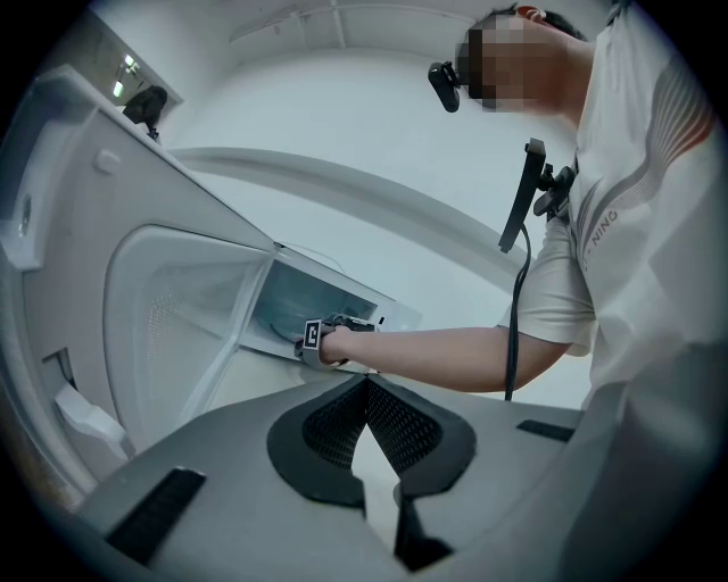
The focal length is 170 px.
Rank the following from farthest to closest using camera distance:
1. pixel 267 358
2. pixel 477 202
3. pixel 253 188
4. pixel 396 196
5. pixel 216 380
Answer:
1. pixel 253 188
2. pixel 396 196
3. pixel 477 202
4. pixel 267 358
5. pixel 216 380

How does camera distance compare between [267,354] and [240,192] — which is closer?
[267,354]

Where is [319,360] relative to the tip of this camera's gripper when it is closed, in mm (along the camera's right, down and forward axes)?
(-90, 70, 174)

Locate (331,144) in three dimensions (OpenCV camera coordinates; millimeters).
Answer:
(-170, -726, 691)

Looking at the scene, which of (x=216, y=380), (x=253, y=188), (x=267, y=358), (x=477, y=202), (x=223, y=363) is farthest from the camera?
(x=253, y=188)

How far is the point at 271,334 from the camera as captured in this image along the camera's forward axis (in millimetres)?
395

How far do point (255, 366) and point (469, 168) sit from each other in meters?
1.075

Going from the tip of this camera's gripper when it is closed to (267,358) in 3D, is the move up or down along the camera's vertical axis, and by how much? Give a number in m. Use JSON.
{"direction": "down", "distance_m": 0.107}

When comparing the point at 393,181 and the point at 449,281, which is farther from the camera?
the point at 449,281

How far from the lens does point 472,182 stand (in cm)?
62.6

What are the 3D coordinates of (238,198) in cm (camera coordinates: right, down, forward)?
(-84.4, -61.6, 90.1)

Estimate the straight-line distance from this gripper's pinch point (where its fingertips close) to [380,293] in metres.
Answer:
0.346

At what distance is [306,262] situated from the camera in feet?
1.173

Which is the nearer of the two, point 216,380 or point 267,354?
point 216,380

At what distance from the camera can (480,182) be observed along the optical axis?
2.045ft

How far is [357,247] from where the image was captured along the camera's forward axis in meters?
0.818

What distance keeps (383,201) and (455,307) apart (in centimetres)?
63.8

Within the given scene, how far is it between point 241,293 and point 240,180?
3.942 ft

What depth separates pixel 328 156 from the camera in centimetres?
68.8

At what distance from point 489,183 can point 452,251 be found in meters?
0.380

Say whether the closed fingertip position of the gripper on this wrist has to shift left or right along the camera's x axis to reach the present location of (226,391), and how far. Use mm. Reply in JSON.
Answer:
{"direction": "left", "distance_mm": 235}

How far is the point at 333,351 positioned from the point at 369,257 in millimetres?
591

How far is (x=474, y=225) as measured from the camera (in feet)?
2.166

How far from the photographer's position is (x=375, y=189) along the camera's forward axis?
766 mm

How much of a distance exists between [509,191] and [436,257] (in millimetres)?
499

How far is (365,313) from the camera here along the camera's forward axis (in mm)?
483

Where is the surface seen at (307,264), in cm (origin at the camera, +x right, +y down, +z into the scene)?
(-12.6, -5.9, 36.0)
